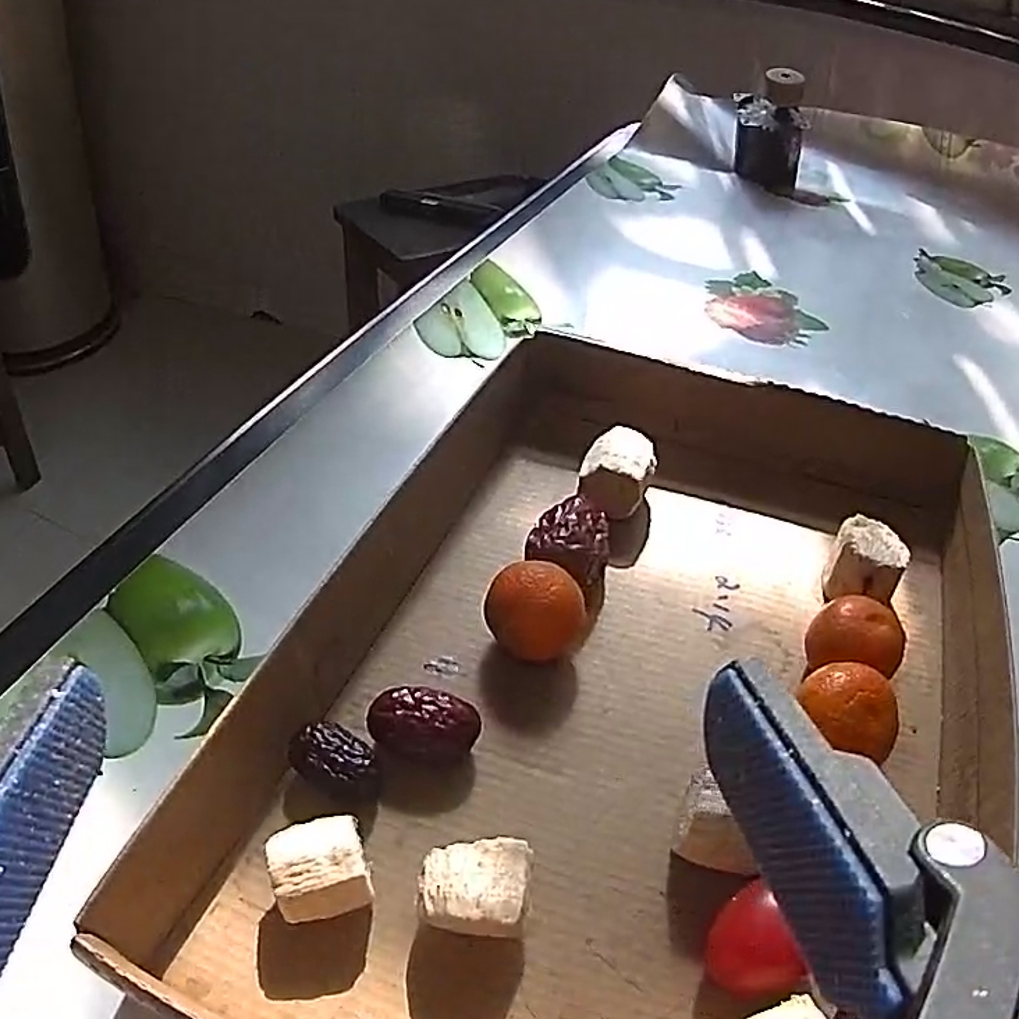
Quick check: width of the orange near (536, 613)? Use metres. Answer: The orange near (536, 613): about 0.031m.
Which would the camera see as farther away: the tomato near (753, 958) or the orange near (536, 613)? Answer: I think the orange.
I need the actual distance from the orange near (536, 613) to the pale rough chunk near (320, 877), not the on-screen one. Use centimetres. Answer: It's about 10.4cm.
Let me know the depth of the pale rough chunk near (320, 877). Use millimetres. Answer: The pale rough chunk near (320, 877) sits about 186mm away.
